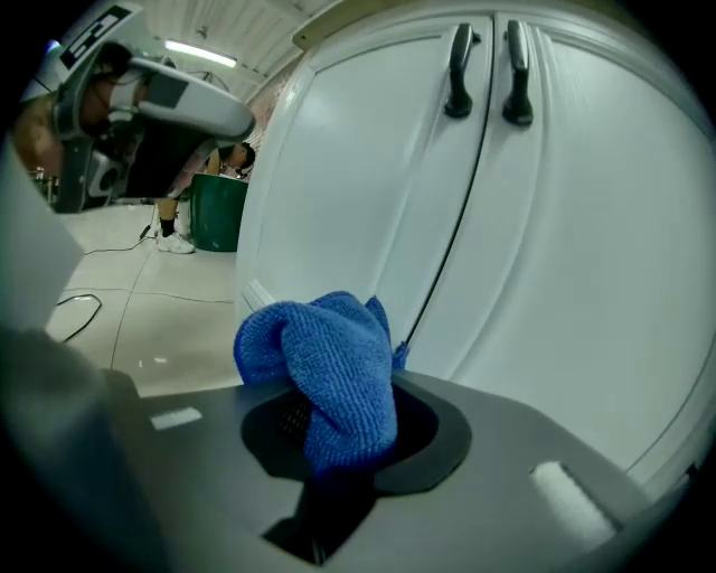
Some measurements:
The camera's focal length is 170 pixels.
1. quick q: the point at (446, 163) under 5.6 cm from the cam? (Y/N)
N
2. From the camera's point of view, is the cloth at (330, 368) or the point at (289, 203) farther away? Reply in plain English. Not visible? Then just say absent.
The point at (289, 203) is further.
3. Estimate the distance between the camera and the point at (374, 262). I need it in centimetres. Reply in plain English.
Roughly 11.4 cm from the viewpoint.
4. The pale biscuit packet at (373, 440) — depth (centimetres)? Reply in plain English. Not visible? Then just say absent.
absent
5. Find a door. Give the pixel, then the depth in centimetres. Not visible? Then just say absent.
(368, 189), 11.6 cm
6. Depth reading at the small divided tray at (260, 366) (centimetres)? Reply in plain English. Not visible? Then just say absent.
absent
